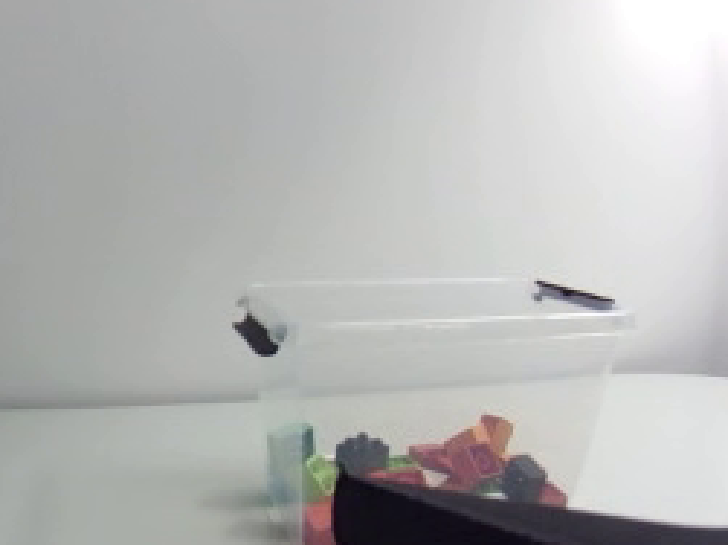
**If you measured from the camera, would the surface at 430,308 or the surface at 688,363 be closer?**
surface at 430,308

**How far do you reckon the surface at 68,134 is from the surface at 445,15, in inches?**
20.4

**What depth does the camera see the surface at 445,15 at, in inches?**
33.4

